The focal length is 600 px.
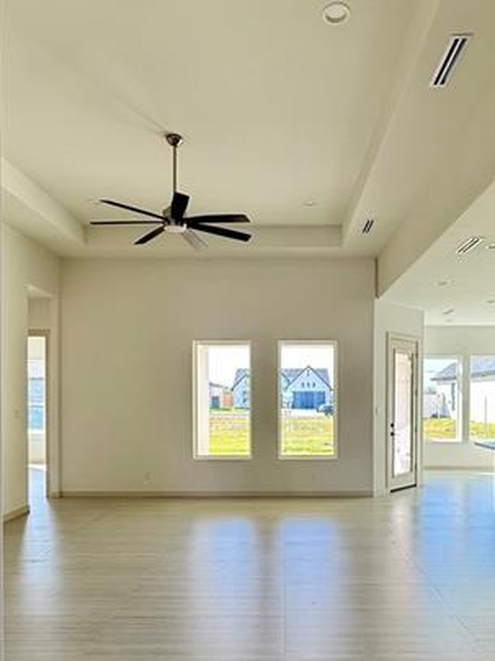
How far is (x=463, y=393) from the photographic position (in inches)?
498

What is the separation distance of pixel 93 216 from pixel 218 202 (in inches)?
70.6

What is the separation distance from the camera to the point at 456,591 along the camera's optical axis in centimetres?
414

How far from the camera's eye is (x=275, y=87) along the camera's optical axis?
4.61 metres

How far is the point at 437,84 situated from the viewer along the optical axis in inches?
151

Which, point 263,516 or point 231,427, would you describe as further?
point 231,427

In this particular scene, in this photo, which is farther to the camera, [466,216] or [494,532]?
[494,532]

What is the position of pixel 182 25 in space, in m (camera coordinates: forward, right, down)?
(3.87, -0.37, -1.78)

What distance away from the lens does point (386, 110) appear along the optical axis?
472 cm

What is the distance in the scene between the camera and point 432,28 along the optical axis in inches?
129

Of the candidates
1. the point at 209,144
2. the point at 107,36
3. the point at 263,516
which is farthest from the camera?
the point at 263,516

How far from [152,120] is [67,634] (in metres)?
3.92

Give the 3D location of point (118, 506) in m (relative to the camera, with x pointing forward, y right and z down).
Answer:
(8.08, -1.74, 2.41)

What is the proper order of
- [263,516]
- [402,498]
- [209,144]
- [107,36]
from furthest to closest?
[402,498], [263,516], [209,144], [107,36]

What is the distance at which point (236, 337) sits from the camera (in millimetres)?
9069

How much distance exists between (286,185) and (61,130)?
2.44 m

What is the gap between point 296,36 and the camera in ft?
13.0

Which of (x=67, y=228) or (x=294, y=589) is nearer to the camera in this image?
(x=294, y=589)

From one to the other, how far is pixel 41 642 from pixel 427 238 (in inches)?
185

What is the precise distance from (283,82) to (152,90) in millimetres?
964

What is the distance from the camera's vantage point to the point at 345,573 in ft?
15.3

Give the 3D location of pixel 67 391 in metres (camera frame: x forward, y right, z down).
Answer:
(9.07, -2.64, 0.95)

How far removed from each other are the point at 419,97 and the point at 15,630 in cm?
418
